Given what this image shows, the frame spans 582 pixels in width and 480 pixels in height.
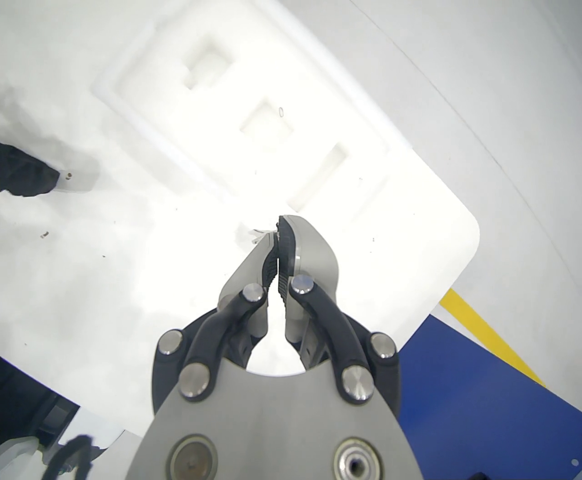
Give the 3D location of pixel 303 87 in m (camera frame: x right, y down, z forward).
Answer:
(0.022, -0.163, 0.242)

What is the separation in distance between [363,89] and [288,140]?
109mm

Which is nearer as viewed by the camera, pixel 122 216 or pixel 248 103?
pixel 248 103

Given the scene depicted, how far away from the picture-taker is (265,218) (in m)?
0.259

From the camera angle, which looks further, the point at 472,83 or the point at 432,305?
the point at 472,83

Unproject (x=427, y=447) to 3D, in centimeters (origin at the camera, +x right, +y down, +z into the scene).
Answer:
(20.3, 30.6, 27.3)

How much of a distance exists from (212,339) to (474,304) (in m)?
1.510

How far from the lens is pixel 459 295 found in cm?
109.4

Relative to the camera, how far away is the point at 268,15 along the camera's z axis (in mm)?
221

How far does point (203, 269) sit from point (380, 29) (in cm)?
116.3

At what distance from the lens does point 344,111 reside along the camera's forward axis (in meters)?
0.252

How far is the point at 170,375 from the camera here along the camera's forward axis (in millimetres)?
62

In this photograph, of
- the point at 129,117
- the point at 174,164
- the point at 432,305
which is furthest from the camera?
the point at 432,305

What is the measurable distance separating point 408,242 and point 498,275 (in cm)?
125.2

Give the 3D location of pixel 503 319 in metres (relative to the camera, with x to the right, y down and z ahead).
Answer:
(1.268, 0.512, 1.141)

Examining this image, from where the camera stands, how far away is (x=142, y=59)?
211 mm

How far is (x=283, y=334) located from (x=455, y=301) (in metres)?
1.217

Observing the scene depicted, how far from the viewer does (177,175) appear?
26.8cm

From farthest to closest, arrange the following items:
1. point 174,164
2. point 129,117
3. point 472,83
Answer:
point 472,83, point 174,164, point 129,117

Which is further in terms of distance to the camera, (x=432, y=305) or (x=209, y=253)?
(x=432, y=305)

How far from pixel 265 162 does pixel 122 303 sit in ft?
0.867

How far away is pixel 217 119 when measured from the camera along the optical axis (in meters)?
0.236

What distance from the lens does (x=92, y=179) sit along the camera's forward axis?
0.255 m
